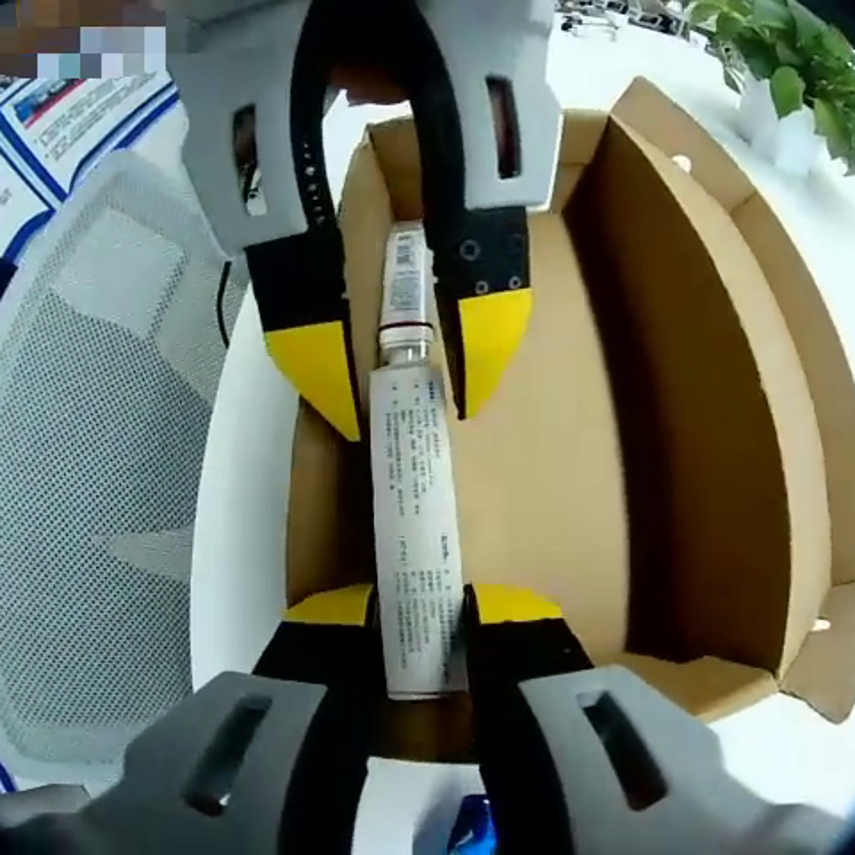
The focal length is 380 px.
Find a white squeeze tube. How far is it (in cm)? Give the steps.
Position in the image: (415, 517)
Opposite edges: (372, 465), (450, 459)
Apparent span = sqrt((450 - 372)^2 + (465 - 459)^2) = 78 px
True span ≈ 2.4 cm
Distance from the camera = focal length * true span / apparent span = 380 * 2.4 / 78 = 11.7 cm
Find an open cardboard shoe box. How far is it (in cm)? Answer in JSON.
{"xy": [686, 392], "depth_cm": 13.3}
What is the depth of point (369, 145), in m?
0.176
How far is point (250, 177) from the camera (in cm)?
6.4
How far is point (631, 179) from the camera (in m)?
0.150
